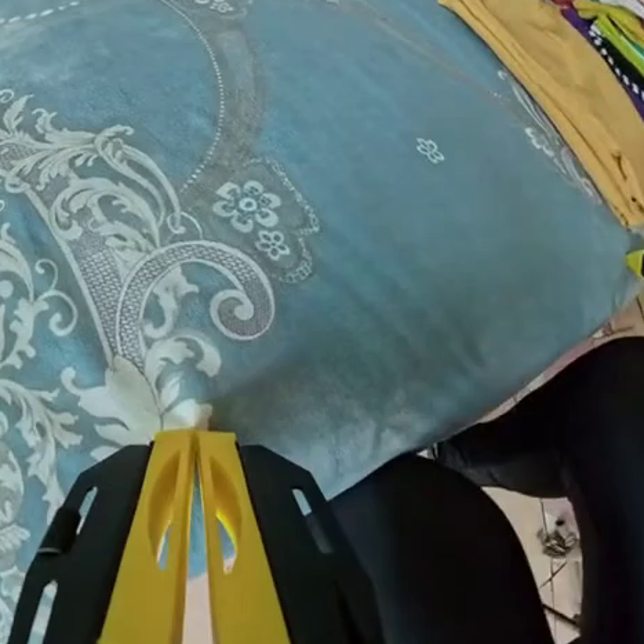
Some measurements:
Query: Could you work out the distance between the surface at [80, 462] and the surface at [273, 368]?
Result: roughly 0.125 metres
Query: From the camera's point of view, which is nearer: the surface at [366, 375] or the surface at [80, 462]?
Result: the surface at [80, 462]
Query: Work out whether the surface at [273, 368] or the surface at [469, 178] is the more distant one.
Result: the surface at [469, 178]
